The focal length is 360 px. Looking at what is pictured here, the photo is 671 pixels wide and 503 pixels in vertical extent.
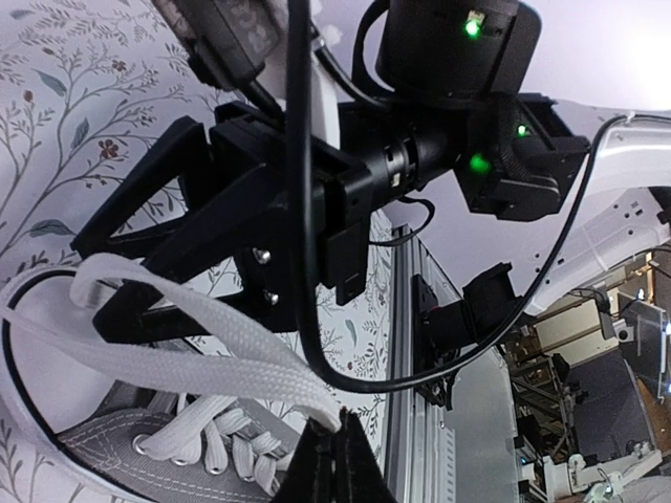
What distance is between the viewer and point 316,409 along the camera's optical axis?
3.14 inches

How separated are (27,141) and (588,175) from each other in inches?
13.26

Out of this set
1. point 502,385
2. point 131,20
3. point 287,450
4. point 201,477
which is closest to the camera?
point 201,477

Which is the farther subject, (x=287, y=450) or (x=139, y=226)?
(x=139, y=226)

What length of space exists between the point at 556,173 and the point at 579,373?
12.168 ft

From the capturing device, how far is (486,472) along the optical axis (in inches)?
18.19

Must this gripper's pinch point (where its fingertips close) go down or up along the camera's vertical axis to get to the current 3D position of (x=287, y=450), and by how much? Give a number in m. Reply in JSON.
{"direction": "down", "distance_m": 0.037}

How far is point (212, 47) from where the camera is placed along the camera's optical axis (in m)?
0.090

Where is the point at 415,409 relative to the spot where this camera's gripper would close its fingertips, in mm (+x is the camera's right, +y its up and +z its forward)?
(93, -131, 273)

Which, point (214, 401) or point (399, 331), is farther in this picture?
point (399, 331)

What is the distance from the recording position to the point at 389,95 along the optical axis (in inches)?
6.11

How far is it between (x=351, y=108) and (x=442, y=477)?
405mm

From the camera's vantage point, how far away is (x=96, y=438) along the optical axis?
0.096 metres

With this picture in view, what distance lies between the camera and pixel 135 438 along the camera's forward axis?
0.104 m

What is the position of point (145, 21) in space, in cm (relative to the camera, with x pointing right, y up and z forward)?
(-18.4, 22.2, 27.2)

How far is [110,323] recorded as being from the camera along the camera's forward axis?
0.098 meters

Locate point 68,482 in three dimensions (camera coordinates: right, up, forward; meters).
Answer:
(-0.115, -0.103, 0.102)

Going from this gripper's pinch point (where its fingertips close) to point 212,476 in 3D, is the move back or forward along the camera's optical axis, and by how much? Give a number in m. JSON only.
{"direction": "forward", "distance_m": 0.022}

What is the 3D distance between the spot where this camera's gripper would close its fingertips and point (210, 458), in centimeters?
6.1

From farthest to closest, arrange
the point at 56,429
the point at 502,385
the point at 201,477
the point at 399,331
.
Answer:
the point at 502,385 → the point at 399,331 → the point at 201,477 → the point at 56,429

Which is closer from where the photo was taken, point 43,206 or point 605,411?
point 43,206

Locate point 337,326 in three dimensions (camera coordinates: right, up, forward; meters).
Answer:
(0.004, -0.073, 0.321)

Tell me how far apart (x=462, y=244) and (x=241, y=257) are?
0.589 meters

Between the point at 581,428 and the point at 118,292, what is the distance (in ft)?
12.354

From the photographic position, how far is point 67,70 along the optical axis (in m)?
0.184

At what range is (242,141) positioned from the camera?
0.417 ft

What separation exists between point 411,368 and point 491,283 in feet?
0.455
